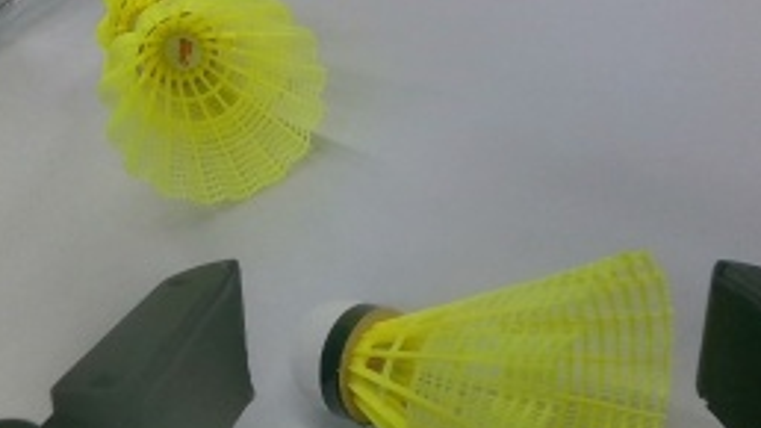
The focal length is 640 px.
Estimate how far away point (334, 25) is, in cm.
25.6
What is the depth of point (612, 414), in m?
0.14
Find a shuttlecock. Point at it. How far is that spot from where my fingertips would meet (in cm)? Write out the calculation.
Where the fingertips would meet: pixel (465, 293), depth ≈ 11.2 cm
Shuttlecock: pixel (213, 72), depth ≈ 22.4 cm
Ahead = object depth - fingertip depth = 22.4 - 11.2 = 11.2 cm
Right of the fingertips ≈ -7.9 cm
Down from the fingertips ≈ -7.1 cm
Total distance = √(ahead² + right² + down²) = √(11.2² + (-7.9)² + (-7.1)²) = 15.4 cm
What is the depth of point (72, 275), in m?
0.20
